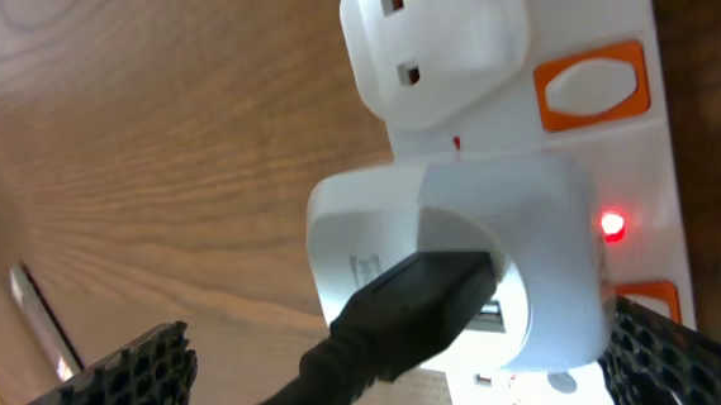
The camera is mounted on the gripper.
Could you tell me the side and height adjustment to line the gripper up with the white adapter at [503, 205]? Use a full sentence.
To center the white adapter at [503, 205] on the tool axis, the gripper moves 23 millimetres right and 39 millimetres up.
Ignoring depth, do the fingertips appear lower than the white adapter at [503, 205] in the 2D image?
Yes.
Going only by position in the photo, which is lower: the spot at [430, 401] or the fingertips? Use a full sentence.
The spot at [430, 401] is lower in the photo.
